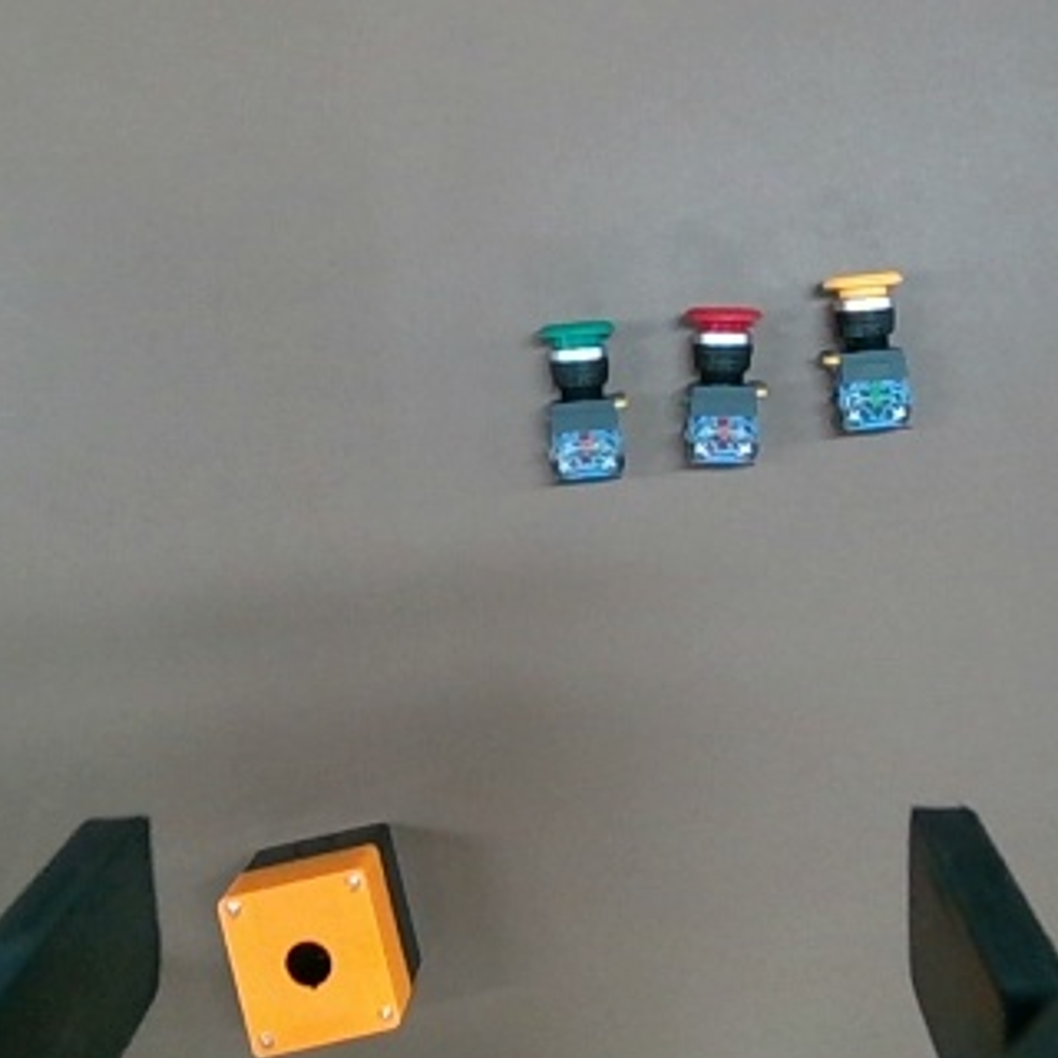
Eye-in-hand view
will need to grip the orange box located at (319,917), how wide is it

8.3 cm

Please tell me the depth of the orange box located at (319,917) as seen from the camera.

59.5 cm

